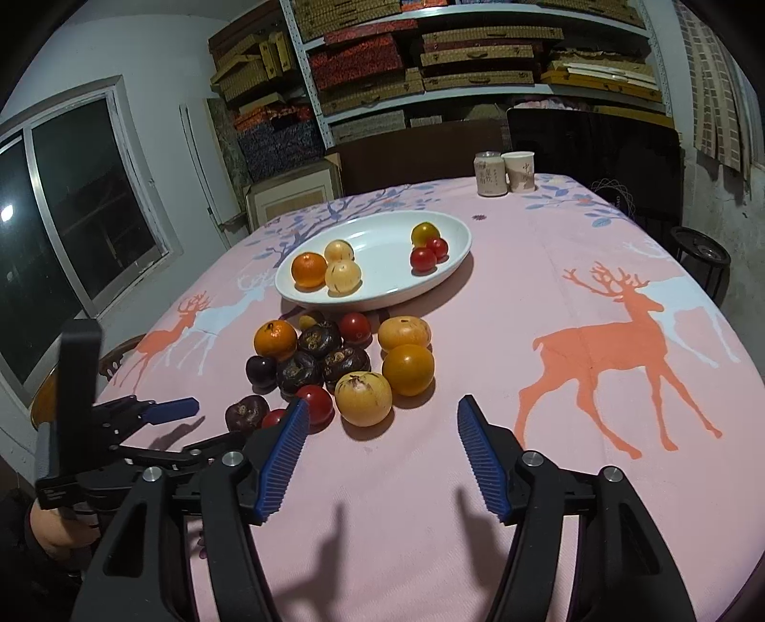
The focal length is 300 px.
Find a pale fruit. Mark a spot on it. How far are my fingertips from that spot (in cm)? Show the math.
Where the fingertips would meet: at (387, 407), depth ~ 12.9 cm
Pale fruit: at (344, 275), depth ~ 32.6 cm
Forward = object depth - fingertip depth = 32.6 - 12.9 = 19.7 cm
Right of the fingertips ~ -4.7 cm
Down from the fingertips ~ -9.4 cm
Distance = sqrt(forward**2 + right**2 + down**2) = sqrt(19.7**2 + (-4.7)**2 + (-9.4)**2) = 22.3 cm
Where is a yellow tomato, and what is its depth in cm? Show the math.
Position in the image: (407, 366)
Edge pixels: (382, 370), (434, 370)
Size in the image = 434 - 382 = 52 px
True size ~ 3.7 cm
Depth = focal length * true size / size in the image = 300 * 3.7 / 52 = 21.3 cm
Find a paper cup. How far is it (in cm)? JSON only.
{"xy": [519, 162], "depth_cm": 48.2}
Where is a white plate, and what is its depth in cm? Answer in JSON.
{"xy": [381, 238], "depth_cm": 44.8}
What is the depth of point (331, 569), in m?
0.125
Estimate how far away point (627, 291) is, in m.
0.233
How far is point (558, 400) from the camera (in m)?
0.177
